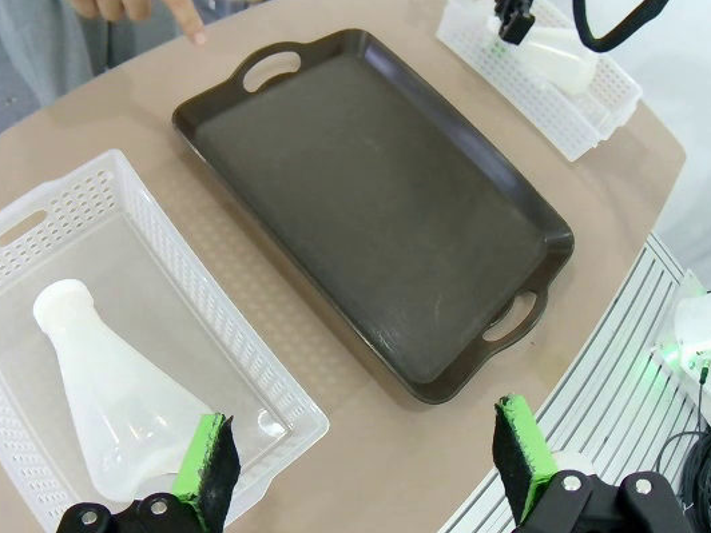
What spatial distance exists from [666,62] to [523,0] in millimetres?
956

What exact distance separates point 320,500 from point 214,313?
180 millimetres

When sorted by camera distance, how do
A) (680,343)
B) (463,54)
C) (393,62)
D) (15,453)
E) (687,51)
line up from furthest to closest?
(687,51)
(680,343)
(463,54)
(393,62)
(15,453)

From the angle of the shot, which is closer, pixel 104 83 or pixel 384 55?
pixel 104 83

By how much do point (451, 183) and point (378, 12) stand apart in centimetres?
30.0

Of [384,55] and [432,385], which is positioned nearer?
[432,385]

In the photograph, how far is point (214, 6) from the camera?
1754mm

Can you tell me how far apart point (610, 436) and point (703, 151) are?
1.092m

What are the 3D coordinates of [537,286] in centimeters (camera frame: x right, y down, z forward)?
(19.5, 2.0, 49.4)

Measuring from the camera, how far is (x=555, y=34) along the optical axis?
611 millimetres

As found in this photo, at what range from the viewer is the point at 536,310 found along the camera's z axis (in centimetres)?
46.1

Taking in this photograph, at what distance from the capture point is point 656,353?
28.20 inches

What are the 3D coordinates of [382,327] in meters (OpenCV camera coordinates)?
(0.026, 0.057, 0.447)

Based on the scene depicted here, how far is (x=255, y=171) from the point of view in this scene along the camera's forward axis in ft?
1.563

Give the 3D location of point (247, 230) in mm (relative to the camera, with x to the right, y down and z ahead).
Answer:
(-102, -35, 451)

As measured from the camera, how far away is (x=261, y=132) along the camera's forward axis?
49.6 centimetres

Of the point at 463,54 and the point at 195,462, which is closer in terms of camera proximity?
the point at 195,462

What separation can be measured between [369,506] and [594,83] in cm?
70.8

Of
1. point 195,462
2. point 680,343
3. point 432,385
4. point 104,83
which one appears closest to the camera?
point 195,462

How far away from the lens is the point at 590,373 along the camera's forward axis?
66.0cm

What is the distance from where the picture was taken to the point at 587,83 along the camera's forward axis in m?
0.628

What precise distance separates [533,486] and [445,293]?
15.10 inches

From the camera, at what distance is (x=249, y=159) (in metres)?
0.480
